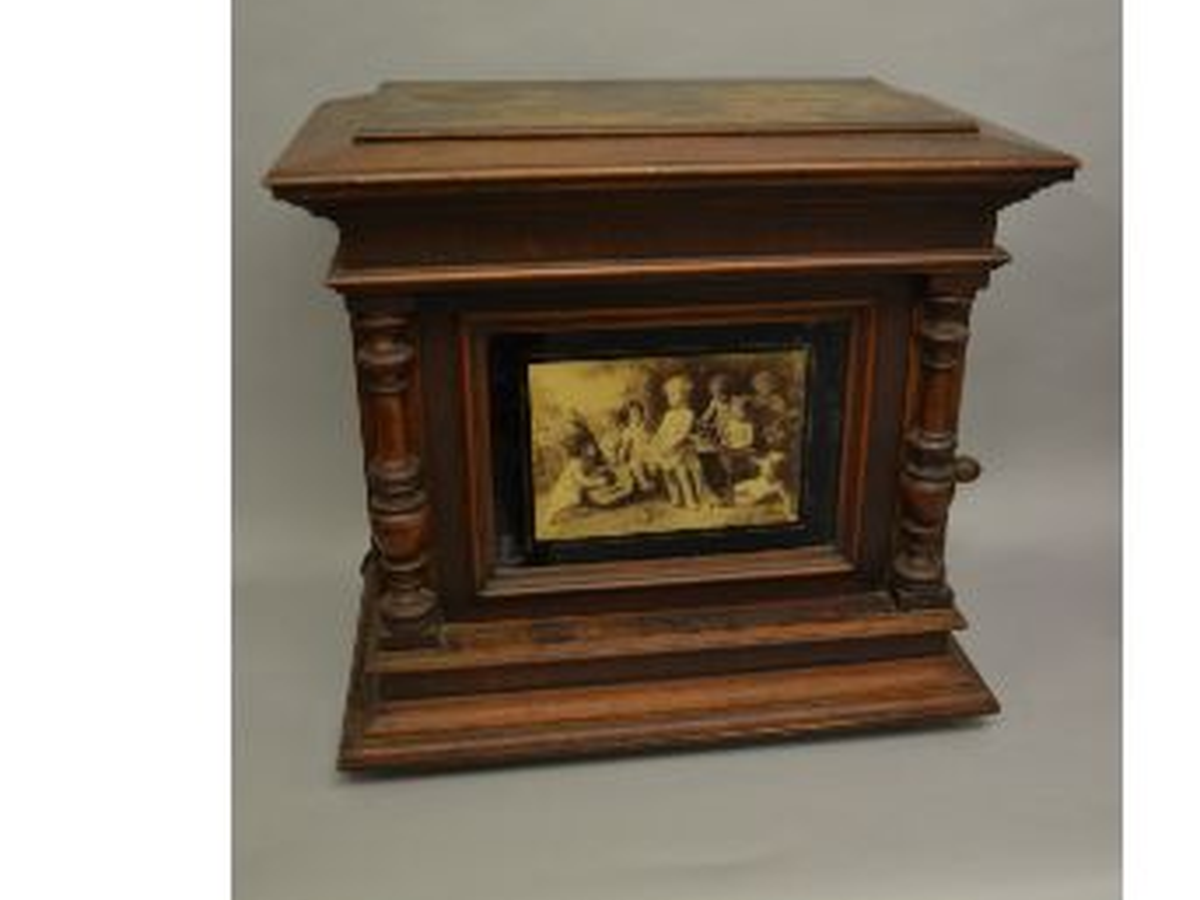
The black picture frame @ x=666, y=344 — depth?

123 cm

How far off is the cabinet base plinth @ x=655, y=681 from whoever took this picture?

132 cm

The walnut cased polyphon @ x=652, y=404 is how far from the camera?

125 cm

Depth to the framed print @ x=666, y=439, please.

126 cm

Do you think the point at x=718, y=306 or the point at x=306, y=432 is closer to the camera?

the point at x=718, y=306

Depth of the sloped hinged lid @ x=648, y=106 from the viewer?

130 cm

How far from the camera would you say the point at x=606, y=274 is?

118 cm

